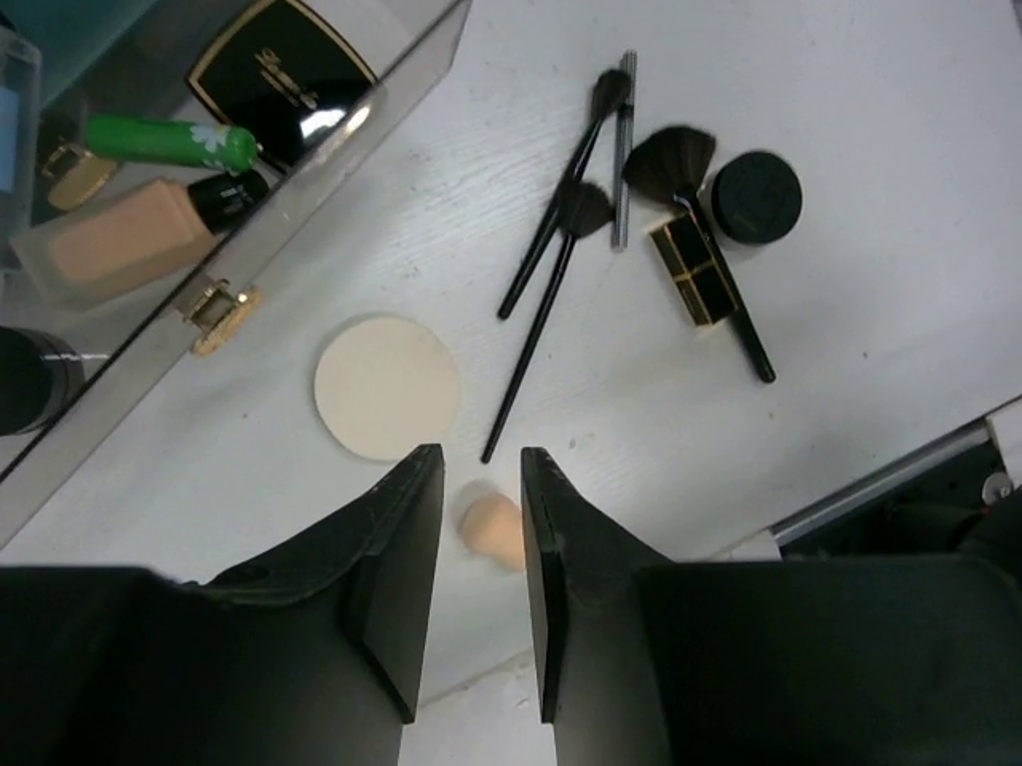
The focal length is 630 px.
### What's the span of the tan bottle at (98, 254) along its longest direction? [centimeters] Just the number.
10.1

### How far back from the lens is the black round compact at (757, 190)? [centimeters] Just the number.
41.0

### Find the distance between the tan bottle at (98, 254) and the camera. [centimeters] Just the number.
25.5

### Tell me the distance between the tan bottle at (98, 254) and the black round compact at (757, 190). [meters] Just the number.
0.374

